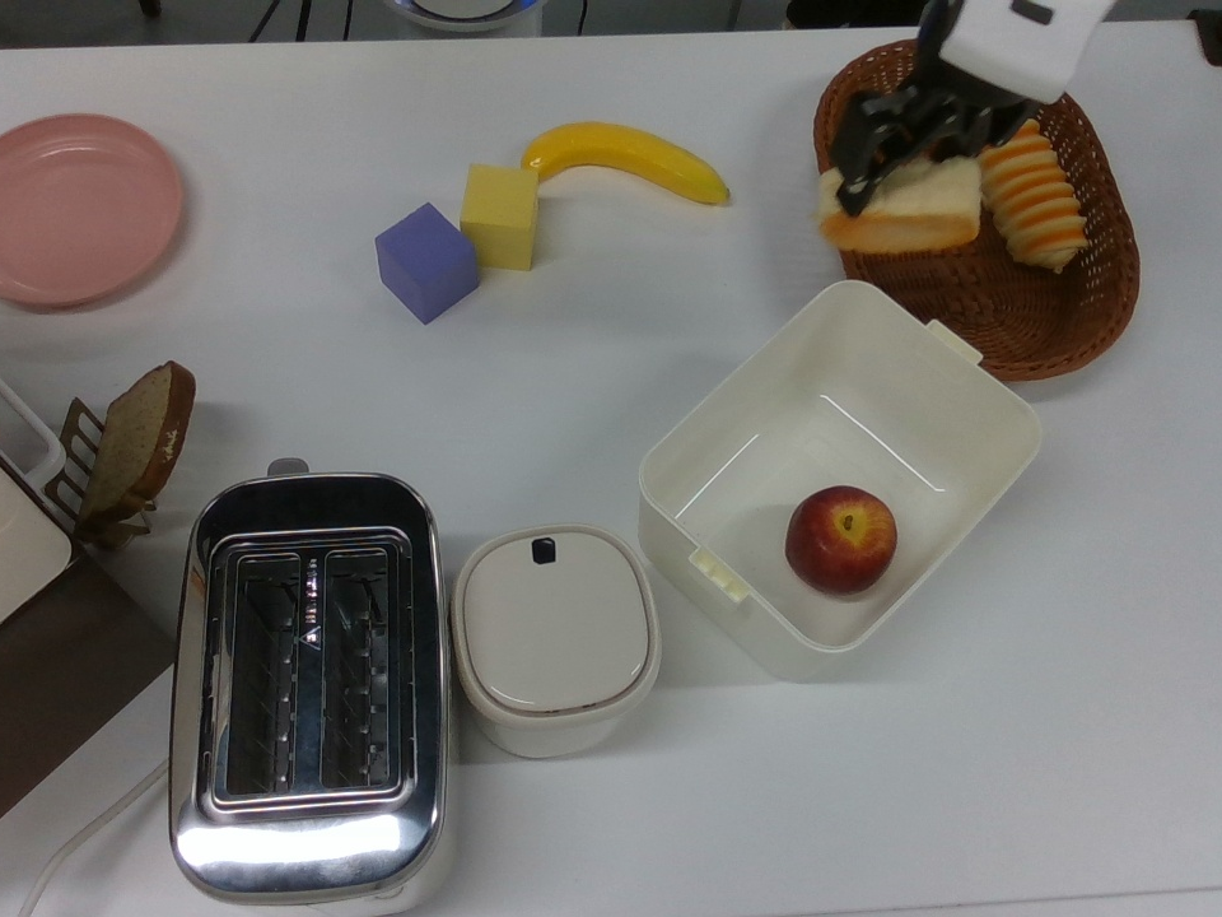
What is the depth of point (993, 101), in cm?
64.2
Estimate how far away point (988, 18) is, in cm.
55.6
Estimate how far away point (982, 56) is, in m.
0.561
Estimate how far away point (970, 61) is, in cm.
56.8
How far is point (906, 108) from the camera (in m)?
0.669
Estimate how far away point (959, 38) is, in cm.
56.1
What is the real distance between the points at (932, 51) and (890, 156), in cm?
7.4
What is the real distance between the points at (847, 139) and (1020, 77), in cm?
13.8
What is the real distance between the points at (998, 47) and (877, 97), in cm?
11.3
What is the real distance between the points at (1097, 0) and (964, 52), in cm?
6.9
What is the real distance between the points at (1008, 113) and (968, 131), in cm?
3.0
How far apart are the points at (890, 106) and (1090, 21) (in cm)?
12.5
